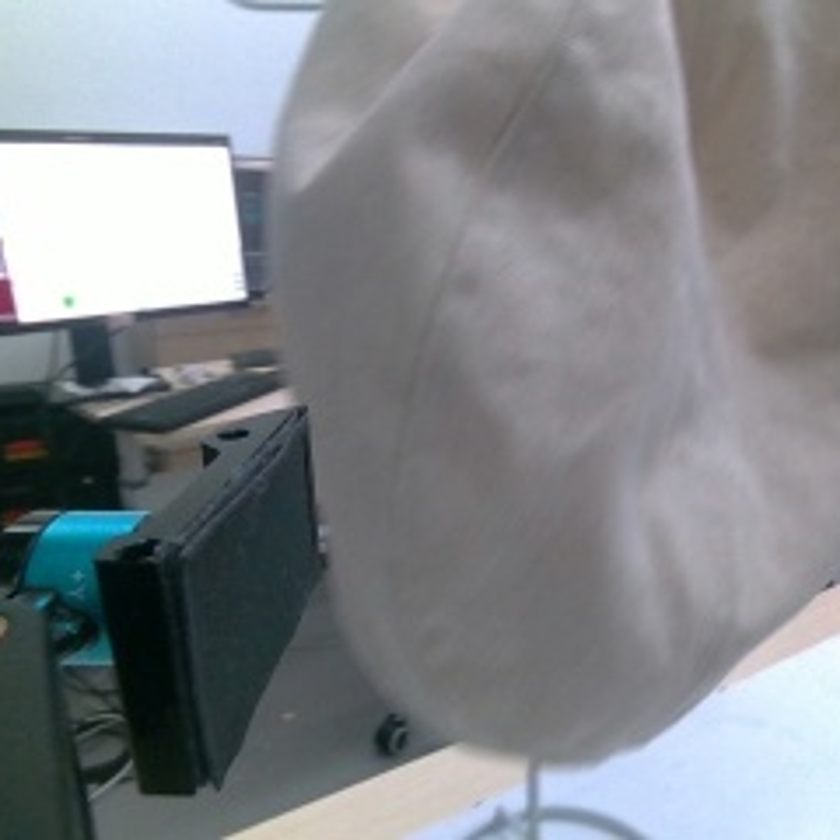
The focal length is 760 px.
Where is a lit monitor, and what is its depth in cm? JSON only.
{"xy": [57, 225], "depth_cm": 146.3}
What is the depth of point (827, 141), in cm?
20.7
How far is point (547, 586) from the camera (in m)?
0.157
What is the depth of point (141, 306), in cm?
159.4
